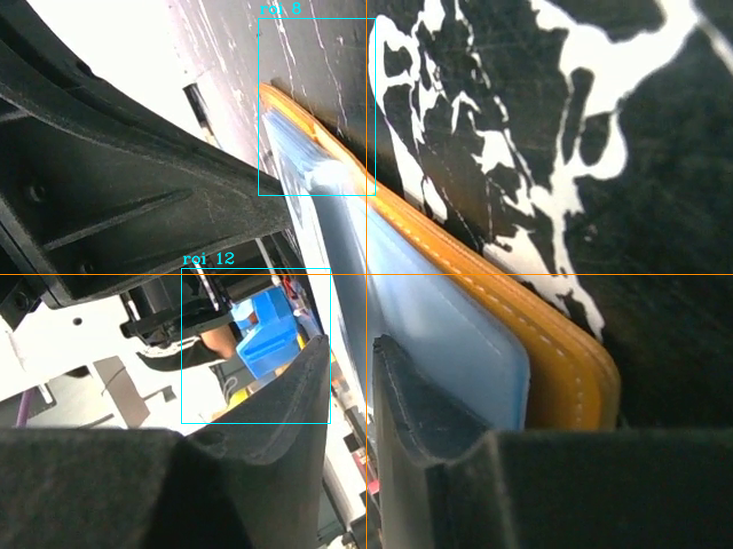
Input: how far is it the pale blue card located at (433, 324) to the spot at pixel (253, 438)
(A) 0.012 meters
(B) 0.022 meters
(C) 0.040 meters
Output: C
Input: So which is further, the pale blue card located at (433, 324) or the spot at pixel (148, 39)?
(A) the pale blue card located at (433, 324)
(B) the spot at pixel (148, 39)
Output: B
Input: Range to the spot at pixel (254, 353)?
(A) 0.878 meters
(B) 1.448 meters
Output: A
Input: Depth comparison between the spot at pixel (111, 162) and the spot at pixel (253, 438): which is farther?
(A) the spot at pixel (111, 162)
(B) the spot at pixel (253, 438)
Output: A
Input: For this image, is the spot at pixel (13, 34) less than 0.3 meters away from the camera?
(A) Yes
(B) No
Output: A
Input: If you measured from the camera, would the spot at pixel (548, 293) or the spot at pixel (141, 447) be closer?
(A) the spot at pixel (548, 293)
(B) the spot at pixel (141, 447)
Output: B
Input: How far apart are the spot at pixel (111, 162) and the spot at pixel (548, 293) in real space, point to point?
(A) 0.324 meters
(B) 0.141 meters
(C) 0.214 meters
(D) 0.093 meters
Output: B
